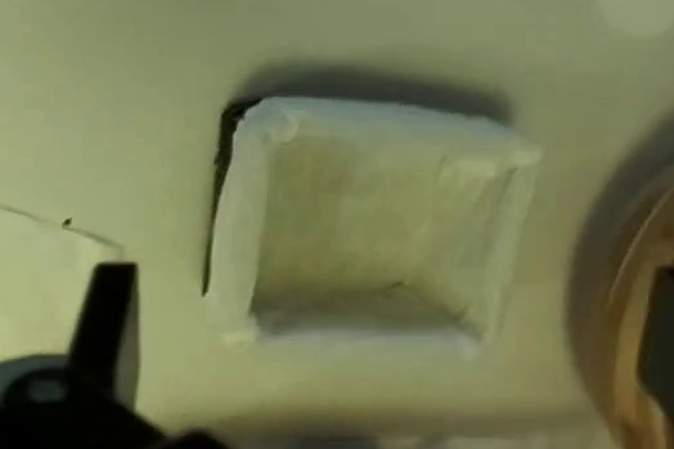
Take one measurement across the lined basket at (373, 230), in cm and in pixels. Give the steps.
True size ≈ 14.7 cm
Edges: (364, 342), (380, 104)
Size in the image = √((380 - 364)² + (342 - 104)²) = 239 px
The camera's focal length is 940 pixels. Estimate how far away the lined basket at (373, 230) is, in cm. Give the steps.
Depth = focal length · true size / size in the image = 940 · 14.7 / 239 = 57.8 cm
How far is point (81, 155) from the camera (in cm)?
56.6
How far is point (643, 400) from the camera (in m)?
0.625
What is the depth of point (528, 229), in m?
0.671
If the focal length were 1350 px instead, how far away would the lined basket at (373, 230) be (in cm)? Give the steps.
Depth = focal length · true size / size in the image = 1350 · 14.7 / 239 = 83.0 cm
